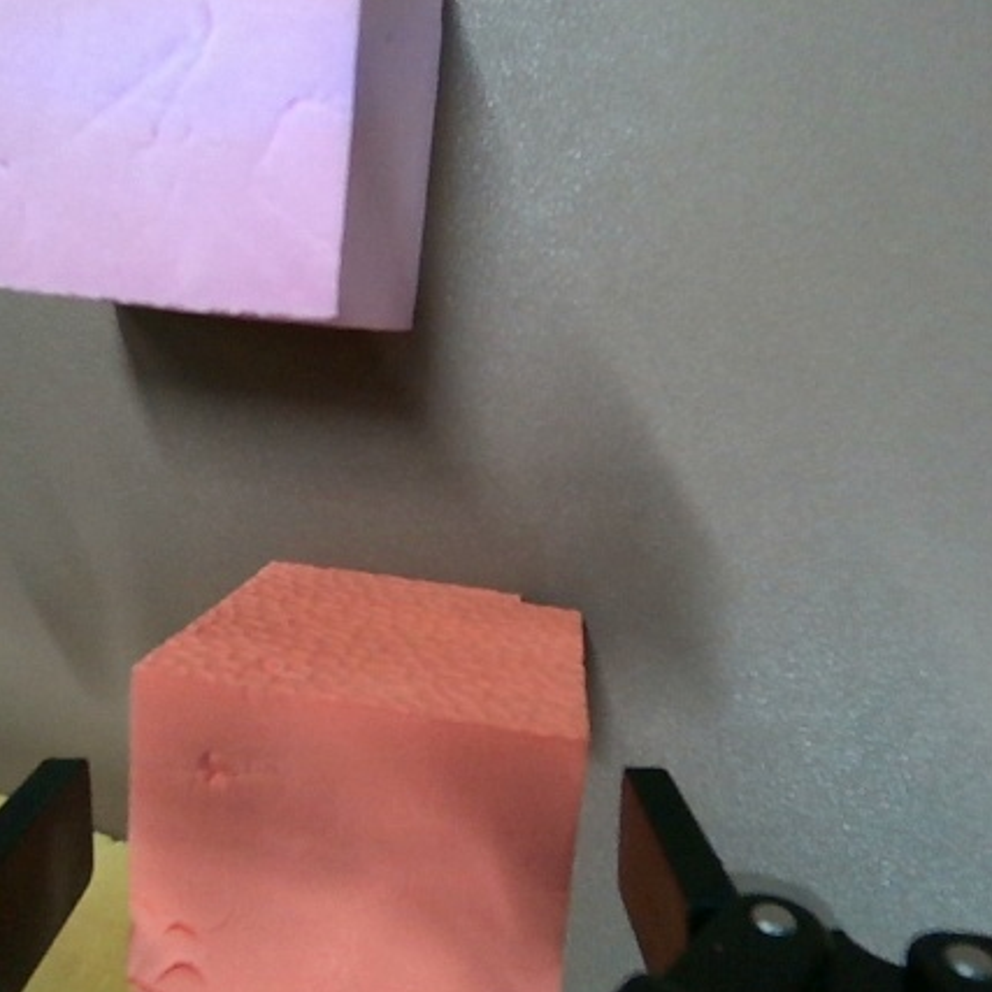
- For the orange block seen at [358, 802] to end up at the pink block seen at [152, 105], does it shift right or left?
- Left.
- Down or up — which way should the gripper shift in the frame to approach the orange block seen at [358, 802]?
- Up.
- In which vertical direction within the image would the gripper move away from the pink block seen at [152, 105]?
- Down.
